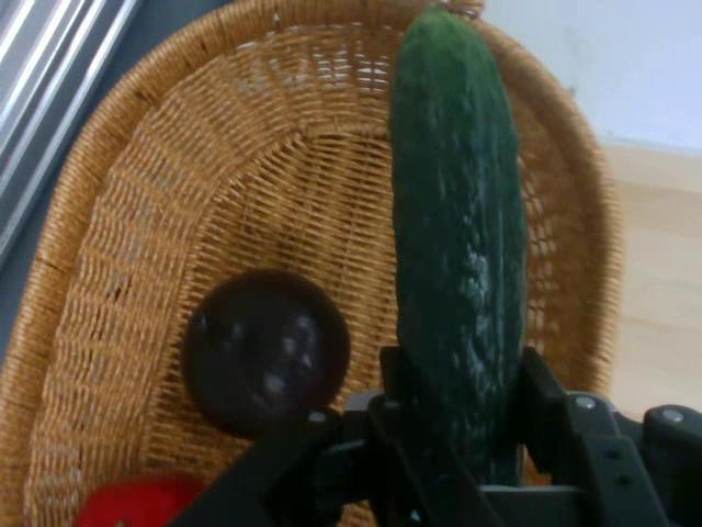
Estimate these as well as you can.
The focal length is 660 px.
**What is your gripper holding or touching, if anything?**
A cucumber.

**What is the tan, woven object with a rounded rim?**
It is a wicker basket.

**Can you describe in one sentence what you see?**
I see an oval woven basket with a round dark purple item and part of something red in it, and a long green cucumber at my black gripper.

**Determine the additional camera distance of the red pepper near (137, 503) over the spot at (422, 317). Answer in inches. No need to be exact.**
5 inches

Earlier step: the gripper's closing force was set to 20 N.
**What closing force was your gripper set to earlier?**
20 N.

